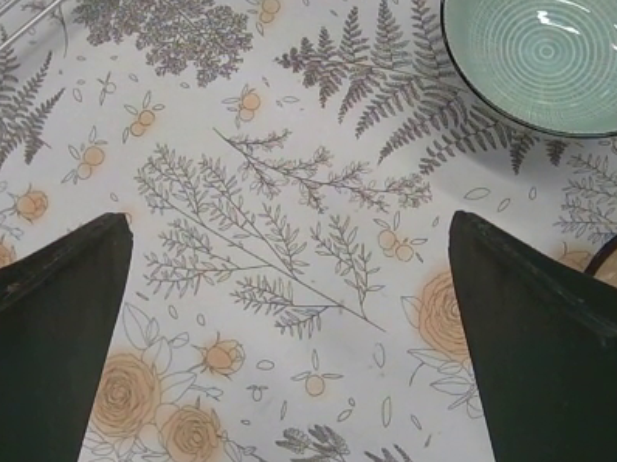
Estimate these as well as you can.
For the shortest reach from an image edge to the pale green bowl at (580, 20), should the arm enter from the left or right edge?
right

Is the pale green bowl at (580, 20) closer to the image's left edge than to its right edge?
no

